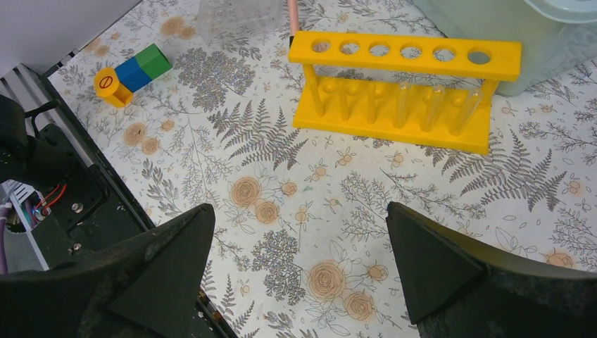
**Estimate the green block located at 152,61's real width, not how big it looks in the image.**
To grasp the green block located at 152,61, the gripper must open about 0.040 m.

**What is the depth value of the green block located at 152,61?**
The estimated depth of the green block located at 152,61 from the camera is 0.474 m.

